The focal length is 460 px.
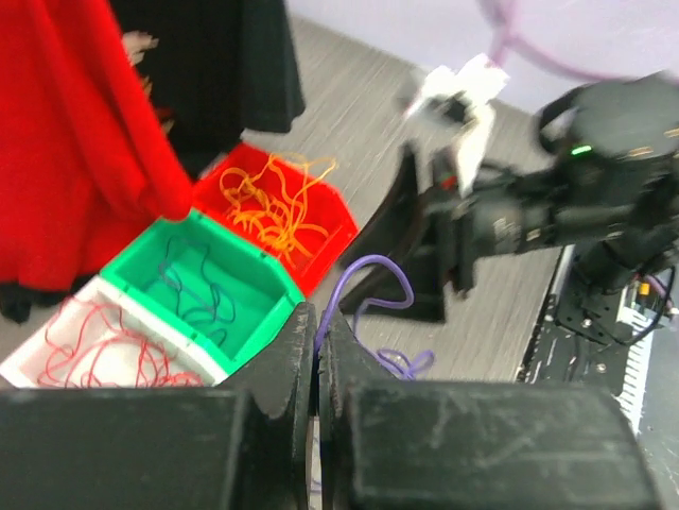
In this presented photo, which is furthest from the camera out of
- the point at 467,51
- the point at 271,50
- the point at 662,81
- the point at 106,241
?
the point at 467,51

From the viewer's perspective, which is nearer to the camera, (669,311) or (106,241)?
(106,241)

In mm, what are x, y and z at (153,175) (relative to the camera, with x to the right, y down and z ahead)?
(-166, -70, 402)

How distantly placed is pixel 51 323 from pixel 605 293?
2.095 ft

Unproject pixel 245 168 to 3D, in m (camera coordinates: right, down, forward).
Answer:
(-0.118, -0.108, 0.570)

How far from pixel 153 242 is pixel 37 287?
0.14 m

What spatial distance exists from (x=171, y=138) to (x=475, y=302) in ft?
1.46

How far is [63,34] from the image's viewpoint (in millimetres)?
278

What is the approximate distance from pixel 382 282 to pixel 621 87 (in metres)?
0.18

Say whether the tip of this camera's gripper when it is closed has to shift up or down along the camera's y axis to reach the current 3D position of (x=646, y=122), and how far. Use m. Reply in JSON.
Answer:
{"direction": "up", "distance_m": 0.089}

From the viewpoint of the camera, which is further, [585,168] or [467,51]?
[467,51]

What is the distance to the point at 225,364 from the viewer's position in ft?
1.46

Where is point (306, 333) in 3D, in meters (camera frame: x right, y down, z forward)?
(-0.008, 0.019, 0.113)

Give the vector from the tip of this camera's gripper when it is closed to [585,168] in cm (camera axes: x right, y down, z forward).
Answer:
(14.8, -6.8, 11.7)

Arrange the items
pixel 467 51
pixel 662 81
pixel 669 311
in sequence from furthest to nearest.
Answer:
1. pixel 467 51
2. pixel 669 311
3. pixel 662 81

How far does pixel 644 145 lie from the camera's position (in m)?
0.24

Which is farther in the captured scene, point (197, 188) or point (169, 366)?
point (197, 188)

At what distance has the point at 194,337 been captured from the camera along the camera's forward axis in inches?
17.09

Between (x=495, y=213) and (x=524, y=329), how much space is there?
1.020 ft

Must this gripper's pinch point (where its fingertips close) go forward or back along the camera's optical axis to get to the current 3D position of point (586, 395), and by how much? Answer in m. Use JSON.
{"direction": "back", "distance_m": 0.114}

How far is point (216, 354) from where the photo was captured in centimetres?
43.8

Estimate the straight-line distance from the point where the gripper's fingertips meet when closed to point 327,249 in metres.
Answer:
0.40

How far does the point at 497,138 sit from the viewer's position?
29.40 inches

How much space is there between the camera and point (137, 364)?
0.48 m

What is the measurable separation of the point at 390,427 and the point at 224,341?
50.4cm

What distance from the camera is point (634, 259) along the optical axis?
0.52 meters

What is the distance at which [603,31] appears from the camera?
0.68 meters
